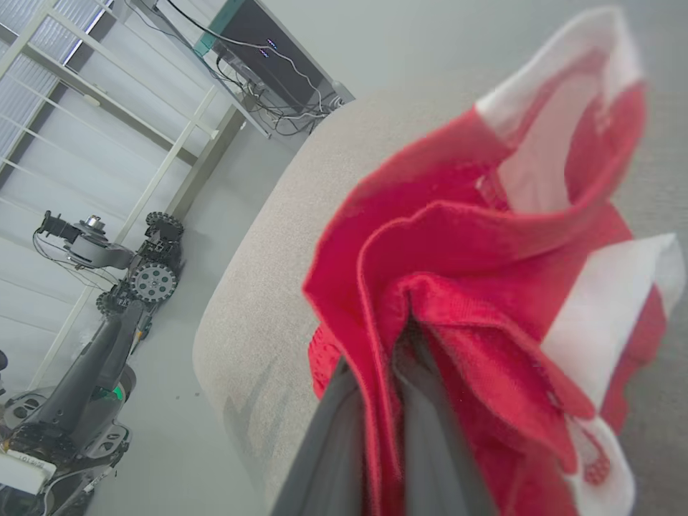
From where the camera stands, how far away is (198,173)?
2.247 metres

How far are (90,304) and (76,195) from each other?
23.66 inches

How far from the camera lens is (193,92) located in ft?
7.206

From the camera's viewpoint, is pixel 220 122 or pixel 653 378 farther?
pixel 220 122

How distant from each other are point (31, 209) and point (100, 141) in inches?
19.24

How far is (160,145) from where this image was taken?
7.171 ft

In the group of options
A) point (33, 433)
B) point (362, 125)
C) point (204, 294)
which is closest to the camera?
point (33, 433)

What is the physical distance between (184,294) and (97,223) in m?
0.567

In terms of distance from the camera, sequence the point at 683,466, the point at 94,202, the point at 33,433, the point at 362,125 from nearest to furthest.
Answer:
the point at 683,466
the point at 33,433
the point at 362,125
the point at 94,202

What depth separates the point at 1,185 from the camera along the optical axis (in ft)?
6.061

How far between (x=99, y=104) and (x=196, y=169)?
53.8 cm

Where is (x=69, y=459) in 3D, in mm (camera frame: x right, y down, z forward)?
(-205, 150, 265)

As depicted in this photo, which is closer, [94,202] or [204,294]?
[204,294]

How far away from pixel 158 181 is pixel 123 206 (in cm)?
23.2

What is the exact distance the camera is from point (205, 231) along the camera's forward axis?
6.318 ft

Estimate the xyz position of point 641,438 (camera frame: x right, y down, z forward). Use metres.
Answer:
(0.133, 0.081, 0.136)

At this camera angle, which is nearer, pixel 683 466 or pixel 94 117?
pixel 683 466

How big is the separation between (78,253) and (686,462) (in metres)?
1.993

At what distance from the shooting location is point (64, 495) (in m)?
0.266

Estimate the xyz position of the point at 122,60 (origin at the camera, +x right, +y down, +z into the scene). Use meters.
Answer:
(-1.156, -1.035, 2.016)

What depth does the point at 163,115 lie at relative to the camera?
2.160 m

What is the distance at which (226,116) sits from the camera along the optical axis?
2.279 metres

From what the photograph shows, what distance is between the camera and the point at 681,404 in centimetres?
13.2
